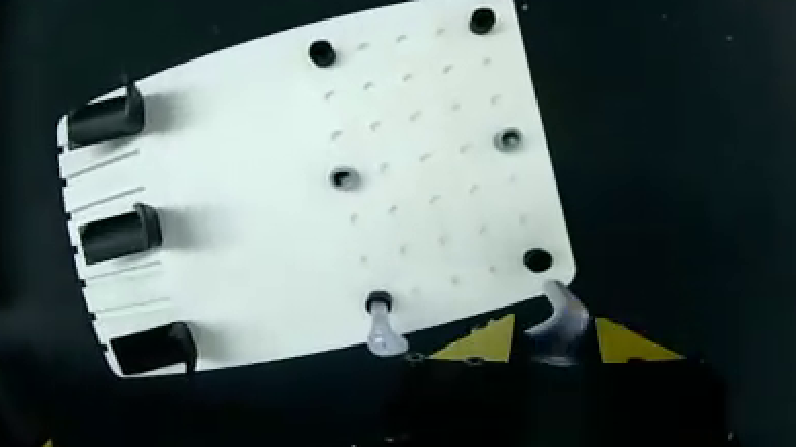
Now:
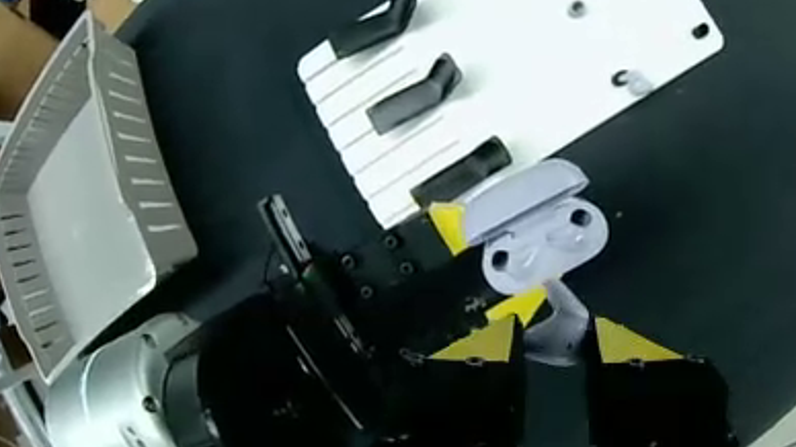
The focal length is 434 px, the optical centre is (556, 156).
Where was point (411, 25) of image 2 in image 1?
[148, 128]
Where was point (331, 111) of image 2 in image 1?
[71, 199]
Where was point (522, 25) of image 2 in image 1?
[264, 178]
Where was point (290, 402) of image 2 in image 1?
out of view
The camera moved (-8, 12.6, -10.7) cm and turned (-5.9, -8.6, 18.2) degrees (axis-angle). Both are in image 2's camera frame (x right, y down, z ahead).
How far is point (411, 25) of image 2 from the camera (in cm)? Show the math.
Same point in image 1: (148, 128)
Lens distortion: too large to triangulate
Depth ≈ 29.1 cm
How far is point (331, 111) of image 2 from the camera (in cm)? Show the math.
Same point in image 1: (71, 199)
Lens distortion: too large to triangulate
Depth ≈ 28.1 cm
